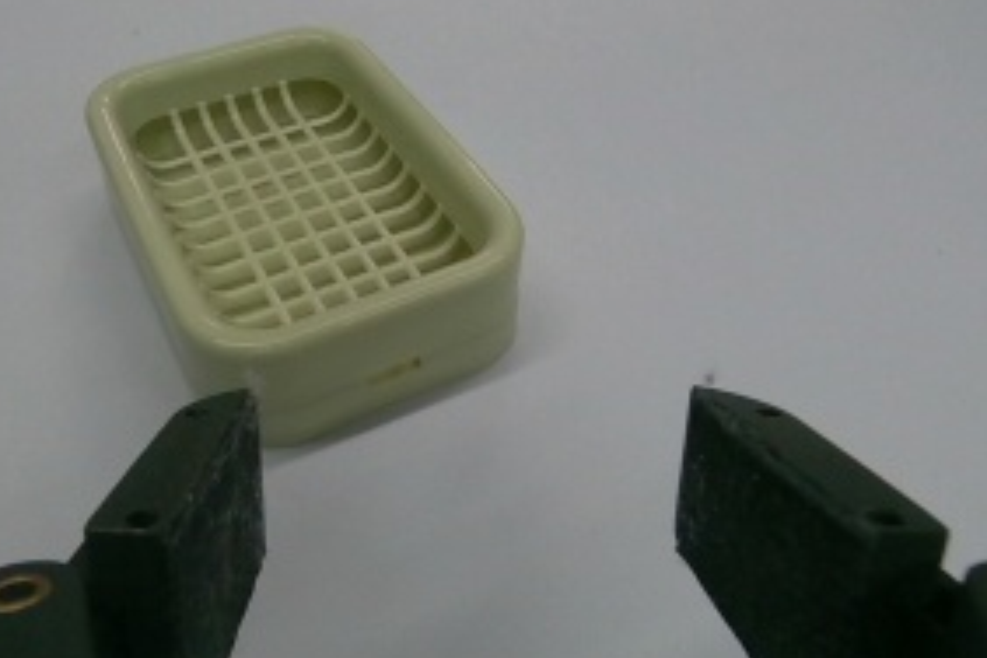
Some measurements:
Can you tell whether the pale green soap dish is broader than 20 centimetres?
No.

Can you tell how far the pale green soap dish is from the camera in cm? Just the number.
21.1

